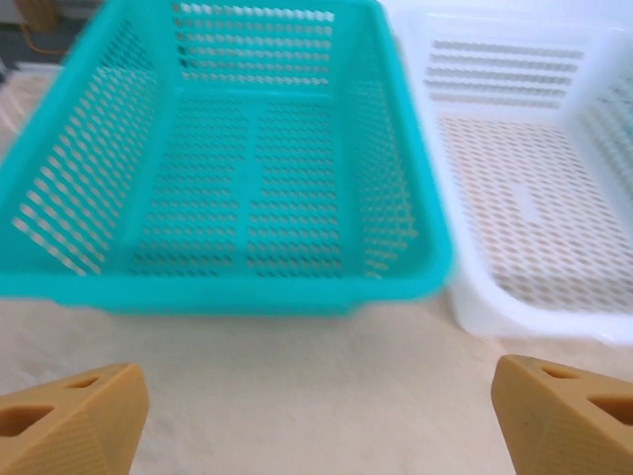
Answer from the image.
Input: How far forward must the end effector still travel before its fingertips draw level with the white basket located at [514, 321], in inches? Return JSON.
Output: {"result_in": 3.3}
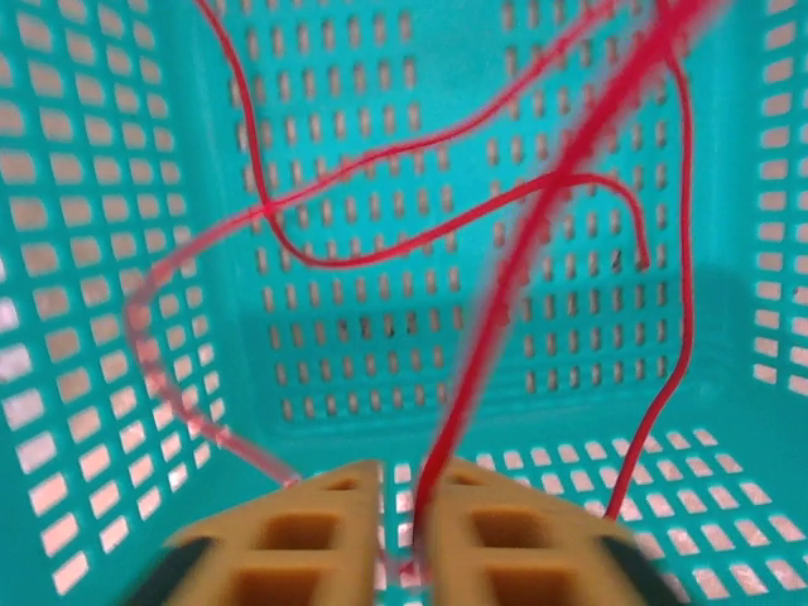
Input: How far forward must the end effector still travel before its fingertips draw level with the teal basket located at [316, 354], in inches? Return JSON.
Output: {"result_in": 3.8}
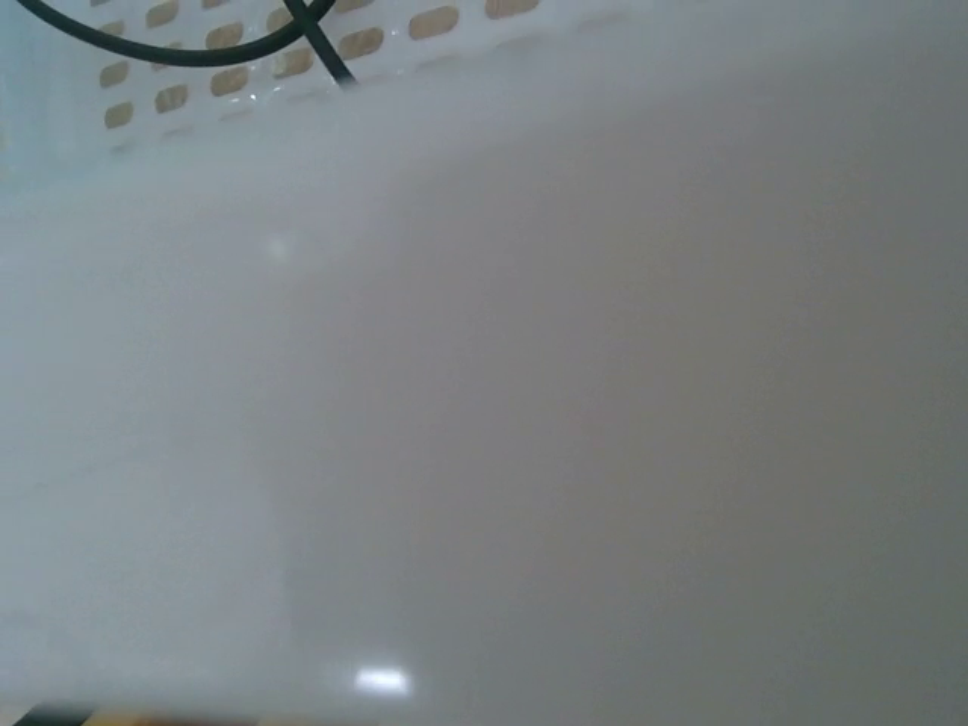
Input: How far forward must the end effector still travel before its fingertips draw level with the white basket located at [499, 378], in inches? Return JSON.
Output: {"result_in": 1.5}
